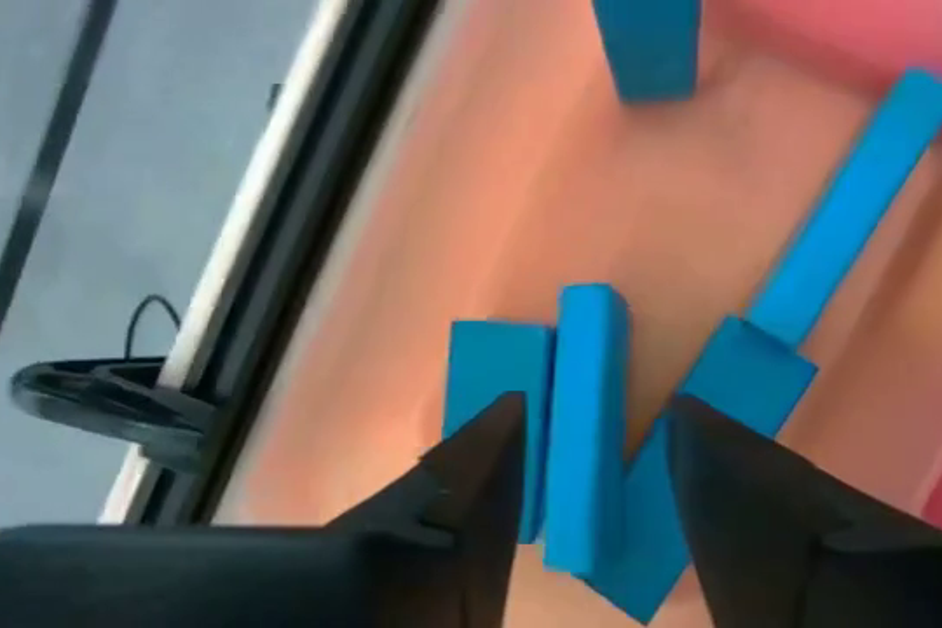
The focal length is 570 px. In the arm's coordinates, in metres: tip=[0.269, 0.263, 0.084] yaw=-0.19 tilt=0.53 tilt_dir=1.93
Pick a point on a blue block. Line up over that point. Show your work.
Blue block: pixel (590, 354)
Spot straight below the gripper: (648, 402)
Error right in the image: about -0.010 m
Error up in the image: about 0.013 m
Image right, in the arm's axes = (cos(yaw), sin(yaw)) = (cos(-0.19), sin(-0.19)) = (0.982, -0.189)
Image up, in the arm's axes = (-sin(yaw), cos(yaw)) = (0.189, 0.982)
Move = error right * image right + error up * image up = -0.010 * (0.982, -0.189) + 0.013 * (0.189, 0.982) = (-0.007, 0.015) m
New position = tip + move = (0.269, 0.263) + (-0.007, 0.015) = (0.262, 0.278) m
Distance to move = sqrt((-0.007)^2 + 0.015^2) = 0.017 m
Lined up to begin with (within 0.02 m)? 0.017 < 0.02, so yes
